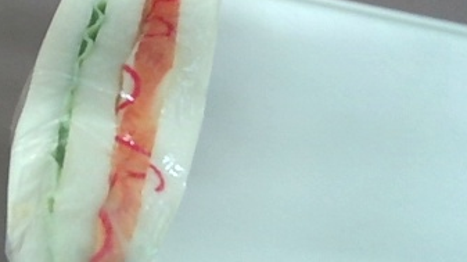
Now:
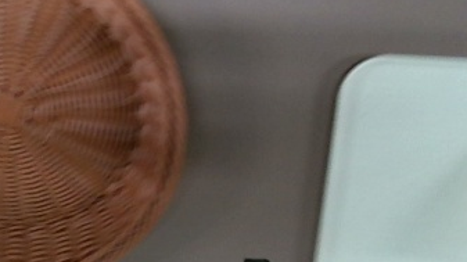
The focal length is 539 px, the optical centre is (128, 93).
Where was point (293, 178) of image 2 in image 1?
hidden
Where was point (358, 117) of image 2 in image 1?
hidden
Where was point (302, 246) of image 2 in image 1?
hidden
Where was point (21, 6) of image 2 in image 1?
out of view
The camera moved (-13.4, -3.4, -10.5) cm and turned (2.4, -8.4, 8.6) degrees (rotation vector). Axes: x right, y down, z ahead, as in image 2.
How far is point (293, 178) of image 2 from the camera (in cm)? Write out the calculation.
Match in image 1: hidden, so can't triangulate
Depth by eye ~ 45.8 cm
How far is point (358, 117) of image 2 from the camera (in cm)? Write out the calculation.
Match in image 1: hidden, so can't triangulate
Depth by eye ~ 43.6 cm
